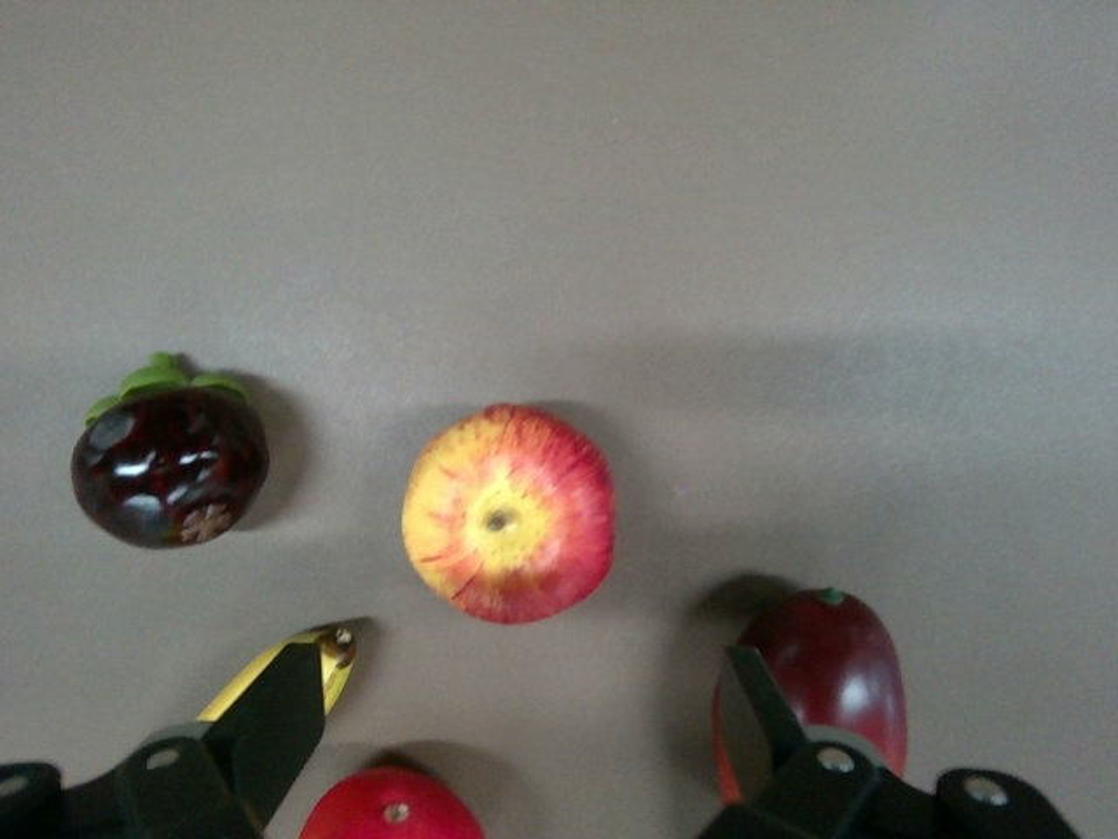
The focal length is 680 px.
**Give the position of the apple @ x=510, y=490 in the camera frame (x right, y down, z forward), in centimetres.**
[-1.7, 2.0, 21.0]

